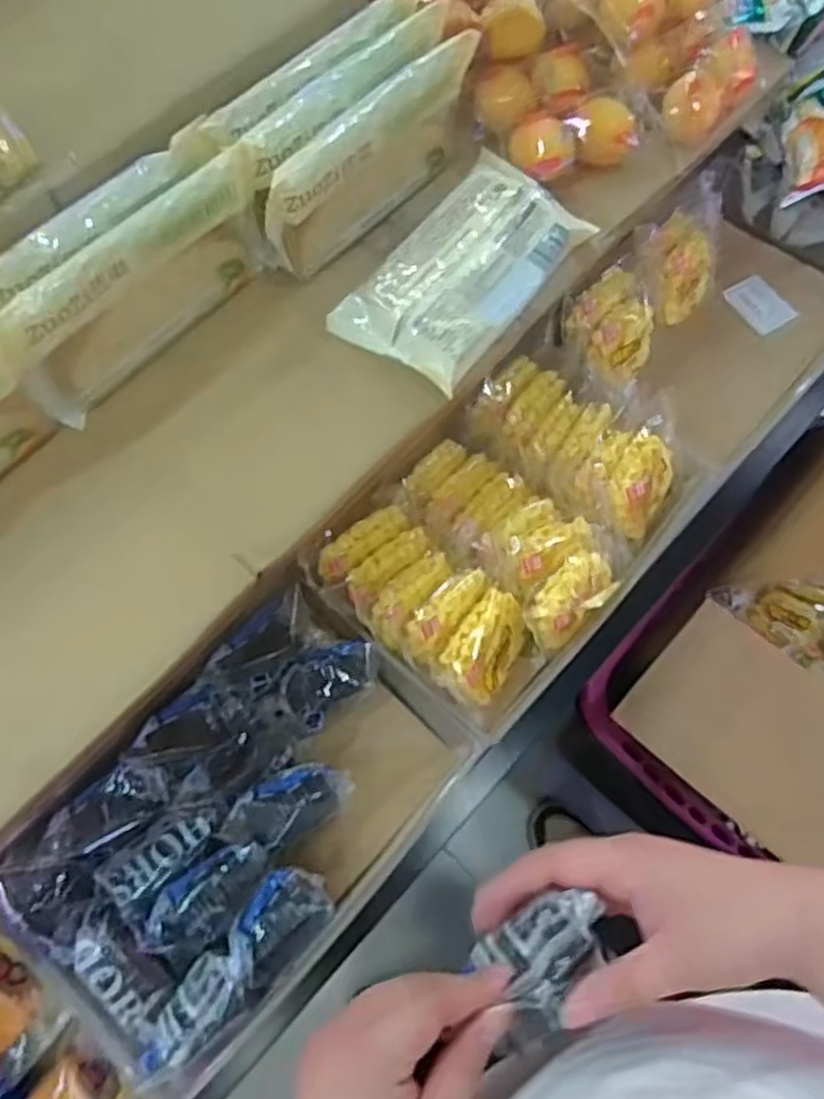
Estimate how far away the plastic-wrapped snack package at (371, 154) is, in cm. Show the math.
Opposite edges: (264, 221), (477, 48)
Physical size ≈ 18.8 cm
Size in the image = √((477 - 264)² + (221 - 48)²) = 274 px
Focal length ≈ 780 px
Depth = focal length × physical size / size in the image = 780 × 18.8 / 274 = 53.5 cm
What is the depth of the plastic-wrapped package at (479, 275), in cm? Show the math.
Opposite edges: (535, 181), (379, 356)
Physical size ≈ 16.4 cm
Size in the image = √((535 - 379)² + (356 - 181)²) = 234 px
Depth = focal length × physical size / size in the image = 780 × 16.4 / 234 = 54.7 cm
